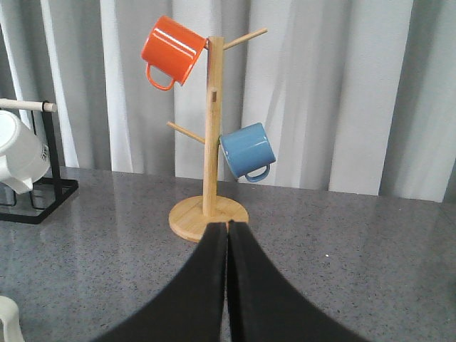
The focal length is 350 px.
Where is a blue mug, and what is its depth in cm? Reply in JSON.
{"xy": [246, 147], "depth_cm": 50.4}
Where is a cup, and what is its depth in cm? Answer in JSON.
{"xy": [24, 156], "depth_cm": 51.1}
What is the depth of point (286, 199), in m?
0.657
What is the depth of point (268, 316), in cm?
6.4
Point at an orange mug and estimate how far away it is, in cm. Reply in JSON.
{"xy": [173, 48], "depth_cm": 45.3}
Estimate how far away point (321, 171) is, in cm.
70.1
